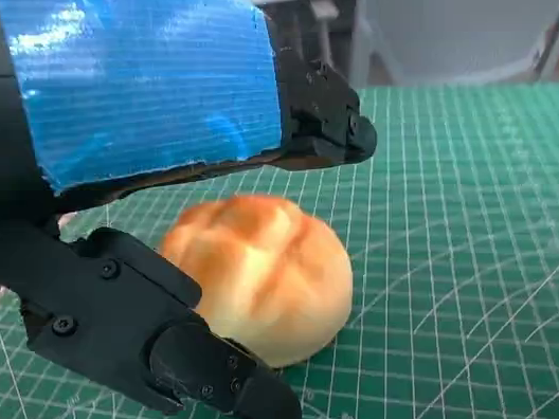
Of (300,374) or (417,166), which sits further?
(417,166)

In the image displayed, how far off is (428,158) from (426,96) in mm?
85

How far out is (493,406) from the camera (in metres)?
0.135

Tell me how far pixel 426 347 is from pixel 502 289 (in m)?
0.046

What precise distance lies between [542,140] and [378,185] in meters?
0.111

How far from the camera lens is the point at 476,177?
0.766ft

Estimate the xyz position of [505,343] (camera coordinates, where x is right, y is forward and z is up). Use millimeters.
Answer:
(85, 153, -50)

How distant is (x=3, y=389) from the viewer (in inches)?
6.37

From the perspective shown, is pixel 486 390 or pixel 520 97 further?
pixel 520 97

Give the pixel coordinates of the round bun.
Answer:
(265, 272)

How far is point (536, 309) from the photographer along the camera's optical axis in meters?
0.163

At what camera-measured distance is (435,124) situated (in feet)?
0.930

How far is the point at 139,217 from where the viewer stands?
23.9 cm

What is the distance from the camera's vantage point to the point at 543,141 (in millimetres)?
254

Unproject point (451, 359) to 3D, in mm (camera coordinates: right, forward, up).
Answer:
(64, 150, -55)

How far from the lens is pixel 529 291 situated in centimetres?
17.0

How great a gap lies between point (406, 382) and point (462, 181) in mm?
130
